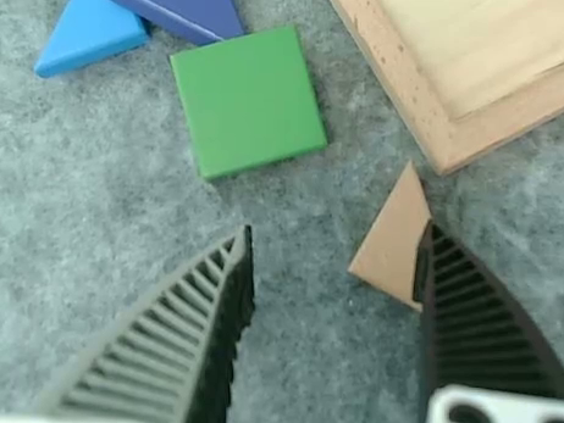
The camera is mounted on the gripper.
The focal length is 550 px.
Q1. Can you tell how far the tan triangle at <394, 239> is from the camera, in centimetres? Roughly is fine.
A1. Maybe 13 centimetres.

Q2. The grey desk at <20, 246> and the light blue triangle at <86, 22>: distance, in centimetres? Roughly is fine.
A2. Around 6 centimetres, point to point.

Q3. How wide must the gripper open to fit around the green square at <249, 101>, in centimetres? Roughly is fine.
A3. The green square at <249, 101>: about 3 centimetres.

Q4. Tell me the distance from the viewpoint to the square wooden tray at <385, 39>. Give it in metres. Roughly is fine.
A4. That's 0.14 metres.

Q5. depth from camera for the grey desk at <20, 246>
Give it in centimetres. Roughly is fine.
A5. That's 14 centimetres.

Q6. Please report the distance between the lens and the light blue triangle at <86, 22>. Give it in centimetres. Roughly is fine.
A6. About 15 centimetres.

